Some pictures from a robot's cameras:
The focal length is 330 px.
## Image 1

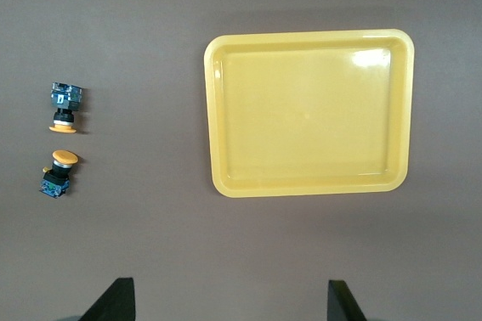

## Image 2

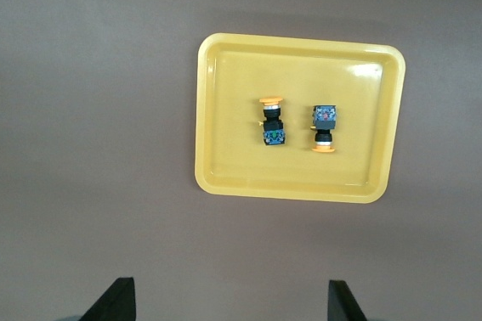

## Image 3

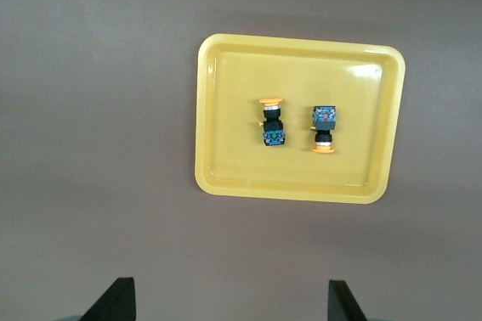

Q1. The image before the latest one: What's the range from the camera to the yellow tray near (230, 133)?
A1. 22.6 in from the camera.

